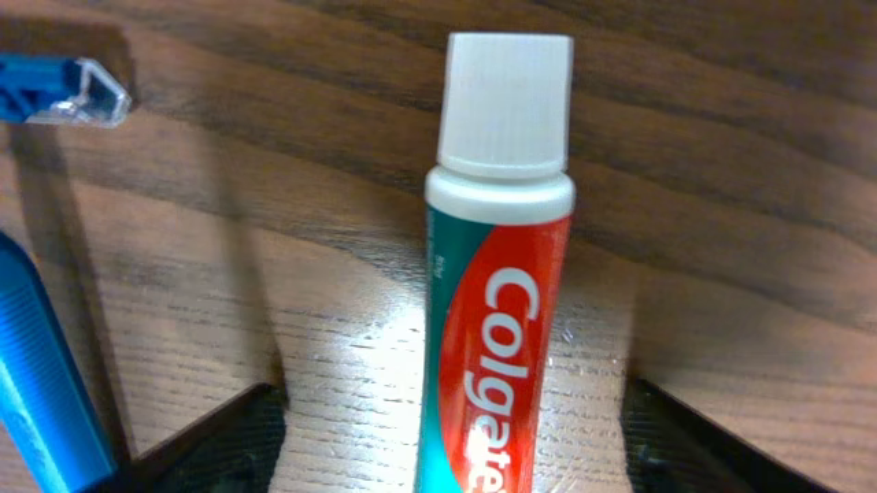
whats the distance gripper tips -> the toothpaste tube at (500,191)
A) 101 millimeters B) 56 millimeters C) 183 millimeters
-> B)
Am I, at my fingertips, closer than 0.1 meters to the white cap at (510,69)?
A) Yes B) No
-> A)
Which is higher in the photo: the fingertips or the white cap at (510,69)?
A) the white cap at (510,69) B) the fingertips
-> A)
